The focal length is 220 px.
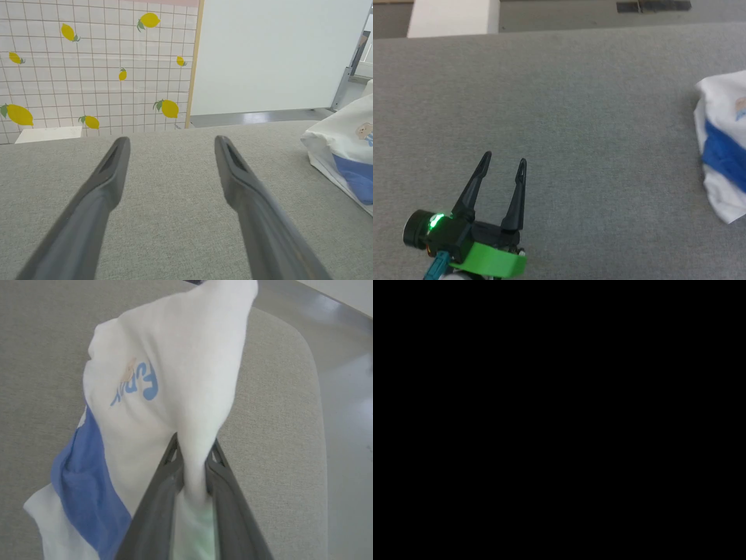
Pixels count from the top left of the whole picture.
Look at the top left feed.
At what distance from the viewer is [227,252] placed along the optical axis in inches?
8.88

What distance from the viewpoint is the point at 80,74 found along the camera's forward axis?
0.762 m

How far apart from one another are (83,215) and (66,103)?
0.870m

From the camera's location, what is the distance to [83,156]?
33.2cm

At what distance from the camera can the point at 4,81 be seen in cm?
68.1

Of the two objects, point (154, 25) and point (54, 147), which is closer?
point (54, 147)

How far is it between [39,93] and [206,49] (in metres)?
0.780

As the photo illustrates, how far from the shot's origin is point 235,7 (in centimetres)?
102.1

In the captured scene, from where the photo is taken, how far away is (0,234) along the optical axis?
20.0 centimetres

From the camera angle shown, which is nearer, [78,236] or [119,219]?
[78,236]

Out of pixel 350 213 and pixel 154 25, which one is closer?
pixel 350 213

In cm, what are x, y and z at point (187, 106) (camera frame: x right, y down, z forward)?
(0.5, -15.6, 99.9)

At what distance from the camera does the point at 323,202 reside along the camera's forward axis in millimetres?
310

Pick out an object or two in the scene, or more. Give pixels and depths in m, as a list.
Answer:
- lemon-patterned wall (13, 64): 0.665 m
- white board (280, 43): 1.211 m

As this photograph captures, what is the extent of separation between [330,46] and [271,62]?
427 mm

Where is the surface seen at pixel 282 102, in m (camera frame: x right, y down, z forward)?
(0.616, -0.241, 1.448)

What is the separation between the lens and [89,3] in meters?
0.661

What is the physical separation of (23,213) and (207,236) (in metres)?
0.205
